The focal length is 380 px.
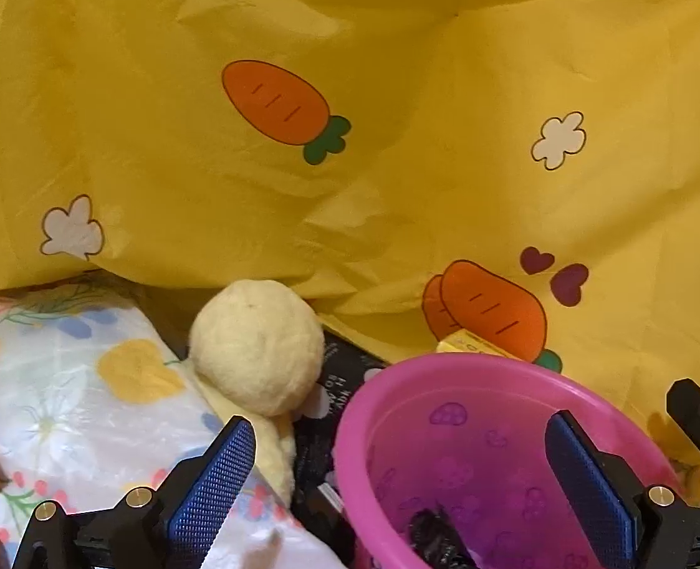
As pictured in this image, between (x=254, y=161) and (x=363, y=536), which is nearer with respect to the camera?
(x=363, y=536)

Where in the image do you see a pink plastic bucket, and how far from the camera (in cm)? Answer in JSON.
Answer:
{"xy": [379, 399], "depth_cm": 23.0}

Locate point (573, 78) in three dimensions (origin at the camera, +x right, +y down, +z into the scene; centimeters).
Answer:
(22.3, -22.4, 30.5)

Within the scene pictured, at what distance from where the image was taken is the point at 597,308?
1.120 ft

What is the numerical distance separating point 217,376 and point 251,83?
30.3cm

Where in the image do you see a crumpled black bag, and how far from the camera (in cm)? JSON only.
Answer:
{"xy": [467, 561], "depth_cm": 26.6}

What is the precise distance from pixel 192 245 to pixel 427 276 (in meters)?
0.272

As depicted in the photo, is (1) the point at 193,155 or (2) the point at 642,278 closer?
(2) the point at 642,278

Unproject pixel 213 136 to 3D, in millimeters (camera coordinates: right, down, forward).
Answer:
(-151, -161, 374)

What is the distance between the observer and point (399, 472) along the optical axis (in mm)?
296

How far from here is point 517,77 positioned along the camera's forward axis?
0.351 metres

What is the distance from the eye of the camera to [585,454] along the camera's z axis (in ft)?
0.253

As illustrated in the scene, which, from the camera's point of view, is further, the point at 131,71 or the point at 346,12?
the point at 346,12

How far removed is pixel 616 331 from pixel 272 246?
41.7 centimetres

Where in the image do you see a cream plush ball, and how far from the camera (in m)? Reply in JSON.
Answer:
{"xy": [256, 349], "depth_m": 0.336}

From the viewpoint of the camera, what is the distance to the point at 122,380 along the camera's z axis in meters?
0.261

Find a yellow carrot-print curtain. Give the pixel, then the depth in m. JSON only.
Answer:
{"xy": [467, 138], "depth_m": 0.406}

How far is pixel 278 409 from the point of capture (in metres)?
0.360

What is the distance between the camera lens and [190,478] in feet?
0.258

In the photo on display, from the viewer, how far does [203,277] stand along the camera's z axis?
40.4cm

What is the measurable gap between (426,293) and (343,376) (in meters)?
0.146
